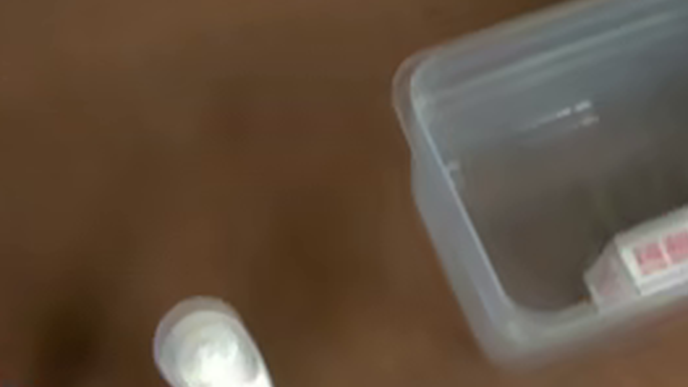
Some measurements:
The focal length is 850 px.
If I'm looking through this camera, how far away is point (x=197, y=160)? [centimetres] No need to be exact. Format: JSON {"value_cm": 47}
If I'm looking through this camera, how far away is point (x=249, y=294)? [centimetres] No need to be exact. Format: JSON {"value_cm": 44}
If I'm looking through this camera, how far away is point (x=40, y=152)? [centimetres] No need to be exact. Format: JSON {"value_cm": 47}
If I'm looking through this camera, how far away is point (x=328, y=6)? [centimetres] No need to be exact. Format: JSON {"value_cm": 51}
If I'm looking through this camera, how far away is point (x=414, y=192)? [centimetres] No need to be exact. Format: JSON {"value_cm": 45}
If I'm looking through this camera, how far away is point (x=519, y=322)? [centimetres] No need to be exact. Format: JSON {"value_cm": 33}
